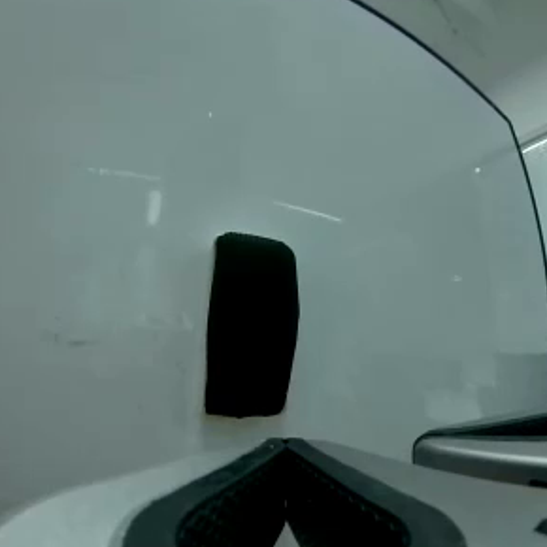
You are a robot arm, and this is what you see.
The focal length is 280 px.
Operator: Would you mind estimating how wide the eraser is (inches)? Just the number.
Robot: 2.3
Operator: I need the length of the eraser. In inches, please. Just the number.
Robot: 4.7
